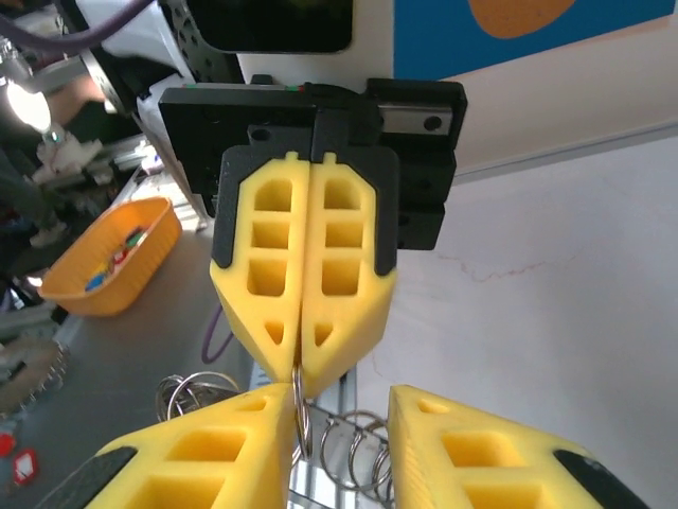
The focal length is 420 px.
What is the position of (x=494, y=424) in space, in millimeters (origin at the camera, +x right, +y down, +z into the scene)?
(27, 29, 72)

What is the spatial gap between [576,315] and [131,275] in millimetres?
617

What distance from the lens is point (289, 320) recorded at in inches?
4.15

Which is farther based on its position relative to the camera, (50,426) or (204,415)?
(50,426)

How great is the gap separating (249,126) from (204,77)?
149mm

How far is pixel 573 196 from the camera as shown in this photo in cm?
55.7

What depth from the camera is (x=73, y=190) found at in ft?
4.088

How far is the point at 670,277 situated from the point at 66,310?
0.833 meters

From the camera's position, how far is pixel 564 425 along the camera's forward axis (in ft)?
1.184

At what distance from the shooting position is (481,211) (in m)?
0.589

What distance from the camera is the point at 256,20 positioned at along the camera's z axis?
4.46 inches

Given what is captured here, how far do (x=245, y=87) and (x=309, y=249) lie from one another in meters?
0.062

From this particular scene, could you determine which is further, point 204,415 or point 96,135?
point 96,135

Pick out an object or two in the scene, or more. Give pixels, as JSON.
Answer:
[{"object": "keyring", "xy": [303, 414]}]

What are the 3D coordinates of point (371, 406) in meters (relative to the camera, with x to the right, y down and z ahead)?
(0.035, 0.156, 0.426)

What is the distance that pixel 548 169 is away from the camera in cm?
61.3

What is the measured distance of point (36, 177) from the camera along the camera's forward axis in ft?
3.871

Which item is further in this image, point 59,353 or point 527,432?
point 59,353
